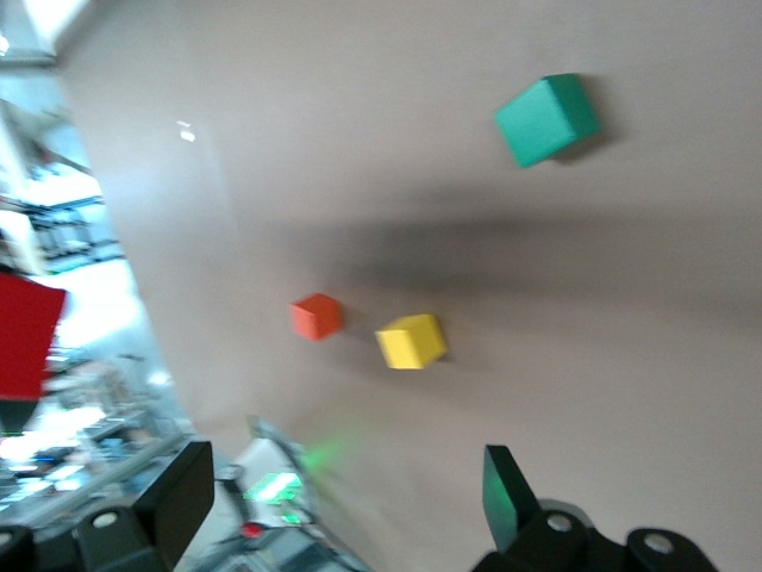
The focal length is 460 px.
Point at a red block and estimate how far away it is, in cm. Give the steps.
Pixel: (316, 315)
Endpoints: (293, 320), (341, 314)
Apparent span = √((341 - 293)² + (320 - 314)²) = 48 px
True span ≈ 7.0 cm
Distance from the camera = focal length × true span / apparent span = 460 × 7.0 / 48 = 67.1 cm
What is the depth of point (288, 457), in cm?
103.4
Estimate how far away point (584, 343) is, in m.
0.43
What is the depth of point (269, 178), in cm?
69.7
